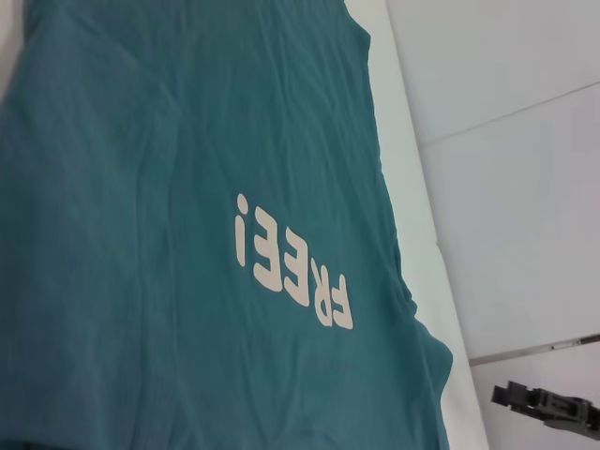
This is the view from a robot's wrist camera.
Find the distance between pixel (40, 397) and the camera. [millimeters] Somewhere near 165mm.
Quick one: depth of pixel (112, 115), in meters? The depth is 0.255m.
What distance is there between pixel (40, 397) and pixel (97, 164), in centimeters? Approximately 10.2cm.
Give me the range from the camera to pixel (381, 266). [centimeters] It's 57.1cm away.
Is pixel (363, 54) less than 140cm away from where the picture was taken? yes
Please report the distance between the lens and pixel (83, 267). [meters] It's about 0.202m away.
